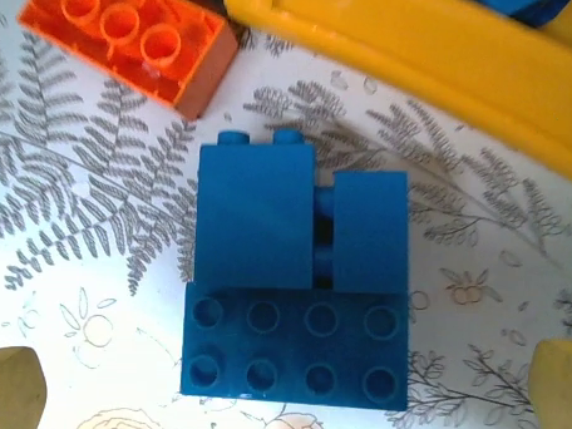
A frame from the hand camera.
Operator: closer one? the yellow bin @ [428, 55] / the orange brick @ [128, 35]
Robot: The yellow bin, by the look of it.
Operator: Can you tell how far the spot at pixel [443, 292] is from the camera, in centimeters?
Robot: I'd say 15 cm.
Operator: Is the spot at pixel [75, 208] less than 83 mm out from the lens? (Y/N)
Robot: N
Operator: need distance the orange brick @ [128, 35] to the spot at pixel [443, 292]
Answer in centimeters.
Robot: About 13 cm.
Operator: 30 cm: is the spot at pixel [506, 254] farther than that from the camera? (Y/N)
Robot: N
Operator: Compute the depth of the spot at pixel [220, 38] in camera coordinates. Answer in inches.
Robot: Roughly 6 in from the viewpoint.
